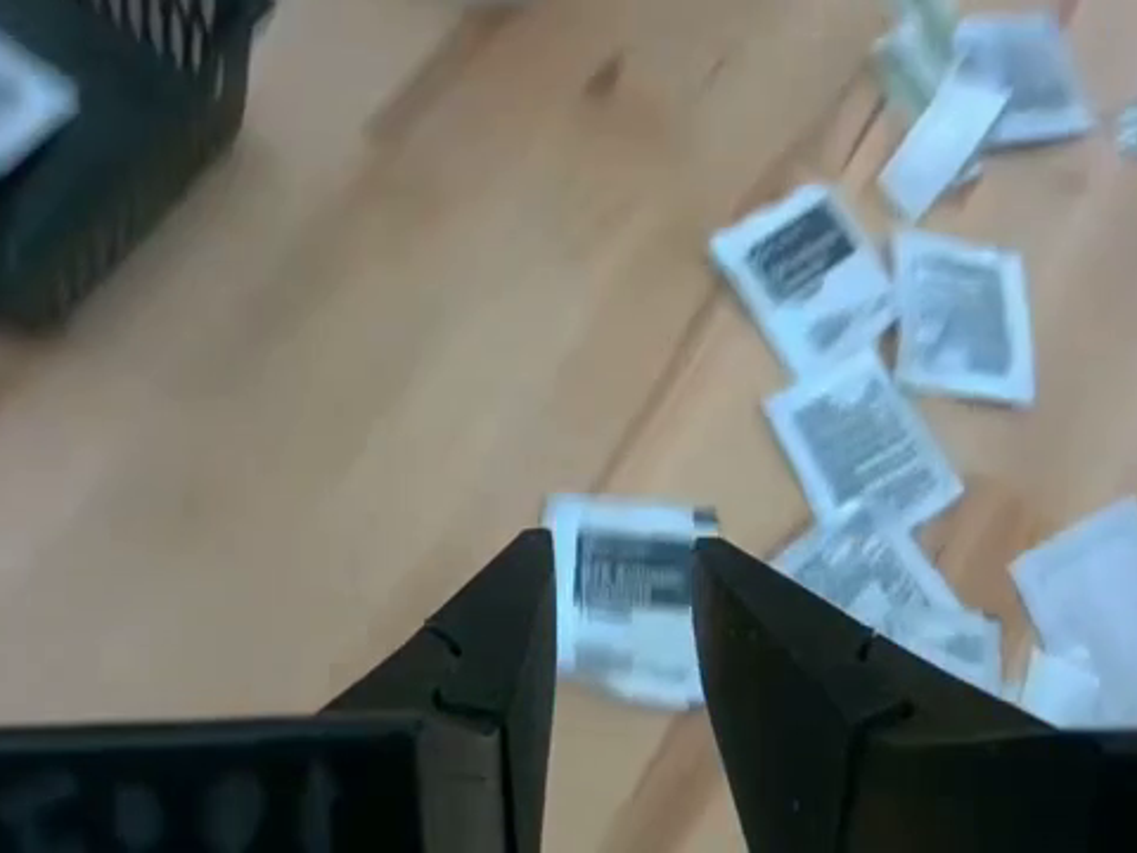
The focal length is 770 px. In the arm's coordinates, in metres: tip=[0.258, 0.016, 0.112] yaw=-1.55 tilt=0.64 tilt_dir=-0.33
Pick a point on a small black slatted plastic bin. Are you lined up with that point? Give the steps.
Small black slatted plastic bin: at (17, 273)
Where the gripper would land, going straight down: (504, 596)
Gap right in the image: about -0.112 m
Gap up in the image: about 0.063 m
Image right, in the arm's axes = (cos(yaw), sin(yaw)) = (cos(-1.55), sin(-1.55)) = (0.021, -1.000)
Image up, in the arm's axes = (-sin(yaw), cos(yaw)) = (1.000, 0.021)
Move = gap right * image right + gap up * image up = -0.112 * (0.021, -1.000) + 0.063 * (1.000, 0.021) = (0.061, 0.113) m
New position = tip + move = (0.258, 0.016) + (0.061, 0.113) = (0.319, 0.129) m
Distance to move = sqrt(0.061^2 + 0.113^2) = 0.128 m
Lined up (within 0.02 m)? 0.128 >= 0.02, so no
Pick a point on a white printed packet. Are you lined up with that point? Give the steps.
White printed packet: at (797, 257)
Where the gripper would land, going straight down: (504, 596)
Gap right in the image: about 0.093 m
Gap up in the image: about 0.108 m
Image right, in the arm's axes = (cos(yaw), sin(yaw)) = (cos(-1.55), sin(-1.55)) = (0.021, -1.000)
Image up, in the arm's axes = (-sin(yaw), cos(yaw)) = (1.000, 0.021)
Move = gap right * image right + gap up * image up = 0.093 * (0.021, -1.000) + 0.108 * (1.000, 0.021) = (0.110, -0.091) m
New position = tip + move = (0.258, 0.016) + (0.110, -0.091) = (0.368, -0.075) m
Distance to move = sqrt(0.110^2 + (-0.091)^2) = 0.143 m
Lined up (within 0.02 m)? 0.143 >= 0.02, so no
